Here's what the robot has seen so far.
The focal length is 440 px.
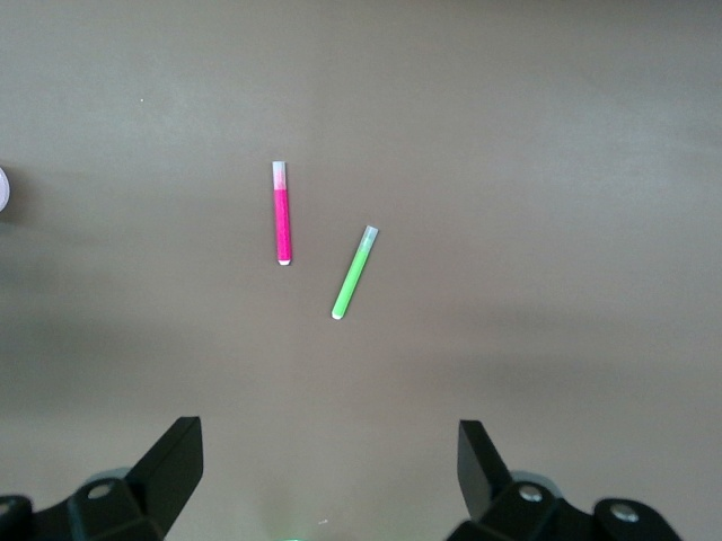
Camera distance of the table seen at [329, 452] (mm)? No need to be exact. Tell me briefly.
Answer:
Around 628mm.
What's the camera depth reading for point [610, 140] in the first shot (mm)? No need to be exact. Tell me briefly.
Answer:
I'd say 562mm.
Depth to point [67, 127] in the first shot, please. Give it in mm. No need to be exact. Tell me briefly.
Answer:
Looks like 547mm.
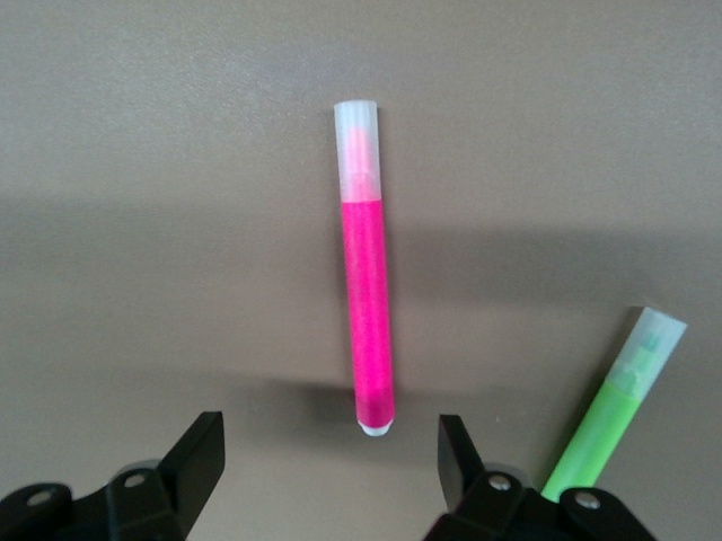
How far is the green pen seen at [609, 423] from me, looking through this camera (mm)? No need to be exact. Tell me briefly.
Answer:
177mm or so.
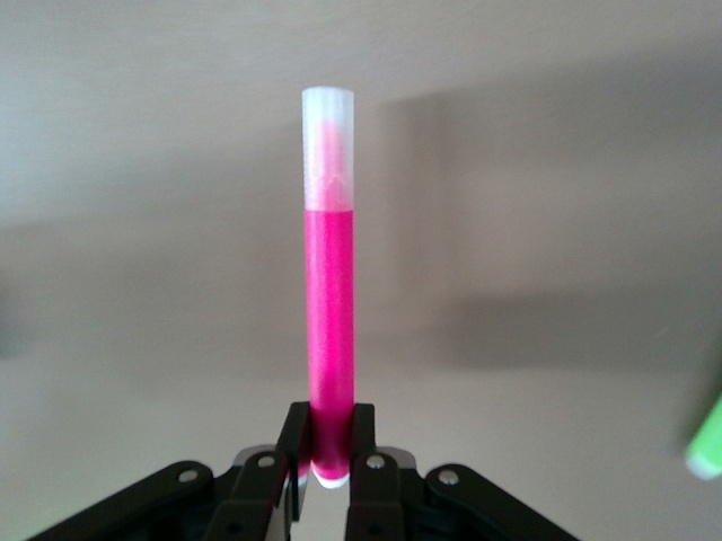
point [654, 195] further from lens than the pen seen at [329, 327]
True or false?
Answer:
True
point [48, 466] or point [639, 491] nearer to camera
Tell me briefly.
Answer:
Point [639, 491] is closest.
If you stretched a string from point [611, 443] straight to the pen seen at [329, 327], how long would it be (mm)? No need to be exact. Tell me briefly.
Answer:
Roughly 166mm in a straight line.
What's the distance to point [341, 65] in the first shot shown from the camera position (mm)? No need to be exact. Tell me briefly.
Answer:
Maybe 541mm.
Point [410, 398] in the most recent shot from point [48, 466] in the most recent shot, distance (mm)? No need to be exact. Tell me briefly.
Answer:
Somewhere around 312mm.
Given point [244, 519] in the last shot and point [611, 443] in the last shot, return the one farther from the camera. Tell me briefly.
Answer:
Point [611, 443] in the last shot is the farther one.
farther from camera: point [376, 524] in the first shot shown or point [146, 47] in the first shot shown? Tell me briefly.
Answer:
Point [376, 524] in the first shot shown lies farther out.
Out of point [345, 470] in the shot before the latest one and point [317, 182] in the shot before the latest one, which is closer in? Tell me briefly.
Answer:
That would be point [317, 182] in the shot before the latest one.
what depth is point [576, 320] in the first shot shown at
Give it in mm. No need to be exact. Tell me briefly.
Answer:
The depth is 602mm.
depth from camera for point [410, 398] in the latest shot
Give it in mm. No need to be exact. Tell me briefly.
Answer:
Close to 231mm.
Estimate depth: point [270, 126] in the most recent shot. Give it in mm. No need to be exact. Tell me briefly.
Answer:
I'd estimate 187mm.
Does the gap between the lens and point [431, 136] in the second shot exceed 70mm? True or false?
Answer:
True
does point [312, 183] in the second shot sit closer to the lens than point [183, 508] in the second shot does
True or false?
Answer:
False
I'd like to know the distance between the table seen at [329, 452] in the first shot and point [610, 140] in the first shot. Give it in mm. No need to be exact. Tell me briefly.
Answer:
They're about 573mm apart.
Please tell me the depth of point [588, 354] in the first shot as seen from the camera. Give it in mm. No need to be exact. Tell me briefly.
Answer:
Estimated at 611mm.
